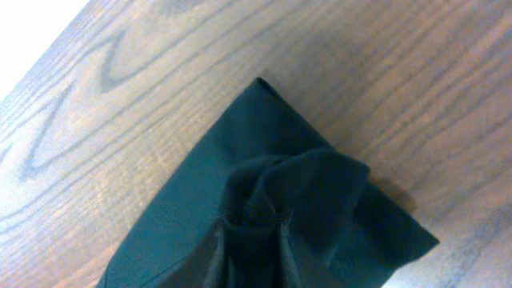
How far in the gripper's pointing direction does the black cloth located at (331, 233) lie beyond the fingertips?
around 0.02 meters
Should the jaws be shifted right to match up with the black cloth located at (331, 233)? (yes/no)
yes
